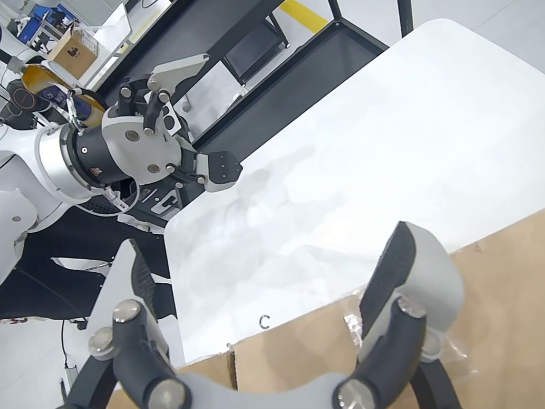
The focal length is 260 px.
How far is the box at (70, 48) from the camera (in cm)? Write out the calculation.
Actual size ≈ 17.2 cm
Opposite edges: (59, 40), (92, 63)
Apparent size = sqrt((92 - 59)^2 + (63 - 40)^2) = 40 px
Depth = focal length * actual size / apparent size = 260 * 17.2 / 40 = 111.8 cm
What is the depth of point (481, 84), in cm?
29.3
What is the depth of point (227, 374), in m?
0.162
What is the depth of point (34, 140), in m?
0.223
